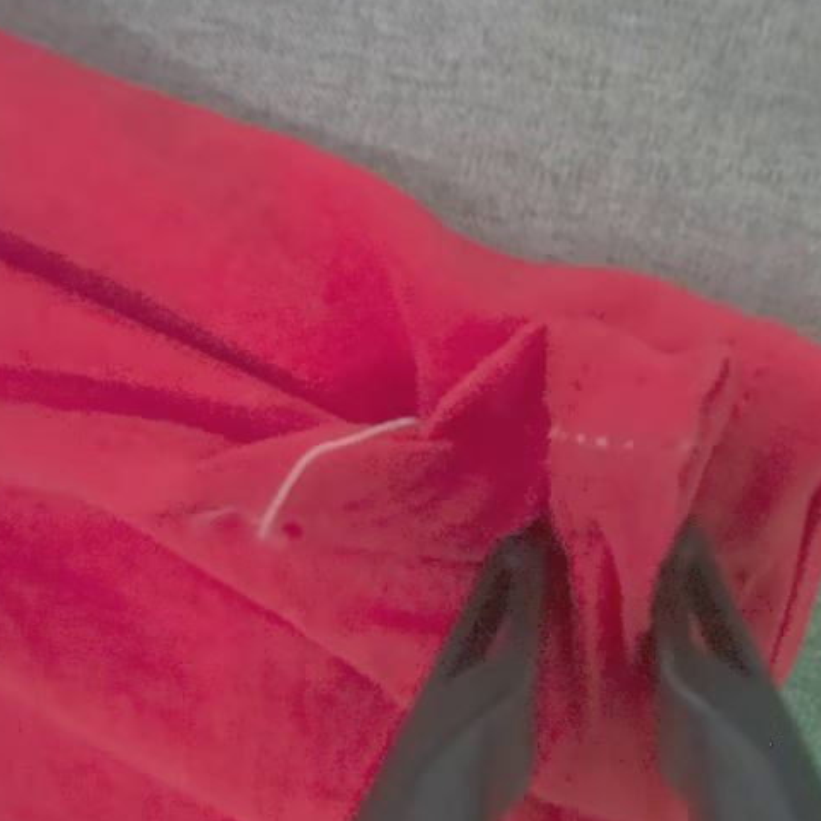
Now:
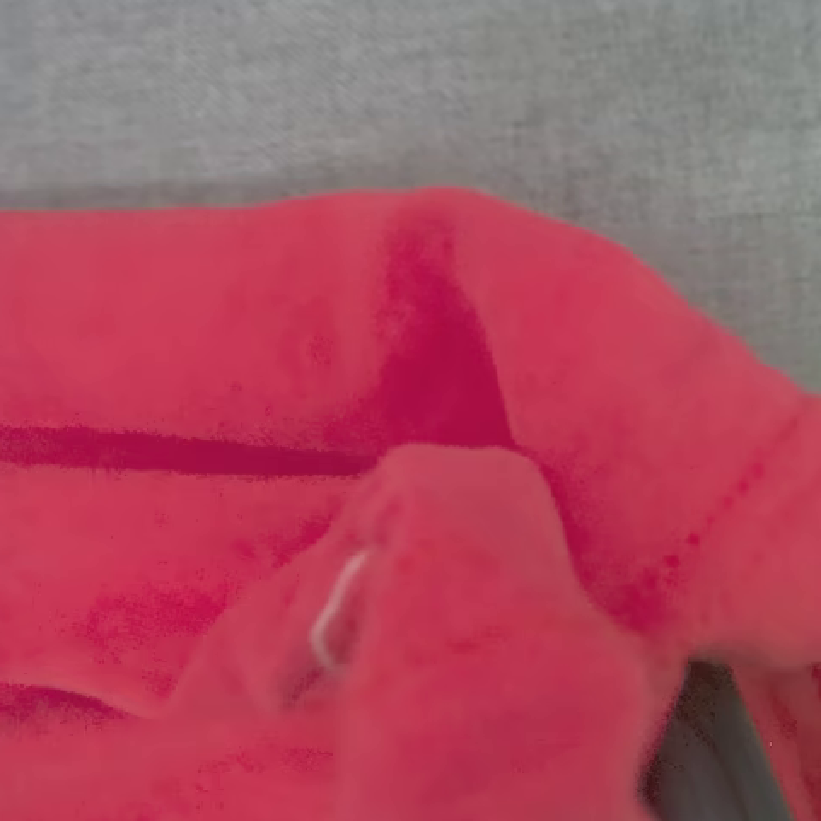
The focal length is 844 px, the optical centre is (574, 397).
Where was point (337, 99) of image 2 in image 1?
out of view
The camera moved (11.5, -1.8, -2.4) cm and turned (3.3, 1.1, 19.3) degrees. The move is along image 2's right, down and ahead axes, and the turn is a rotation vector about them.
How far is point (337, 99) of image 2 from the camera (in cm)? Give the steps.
Same point in image 1: out of view, so can't triangulate
Depth by eye ~ 12.8 cm
